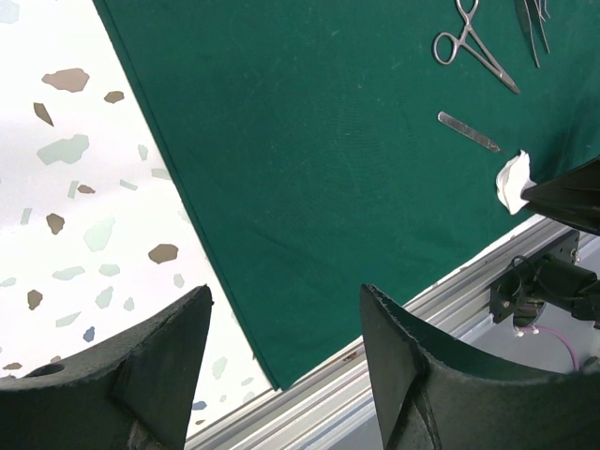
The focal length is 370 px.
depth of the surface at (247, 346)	30.7 centimetres
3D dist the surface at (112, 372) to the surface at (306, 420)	35.4 centimetres
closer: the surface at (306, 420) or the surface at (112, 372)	the surface at (112, 372)
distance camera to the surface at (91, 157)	20.7 centimetres
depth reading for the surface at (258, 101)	24.5 centimetres
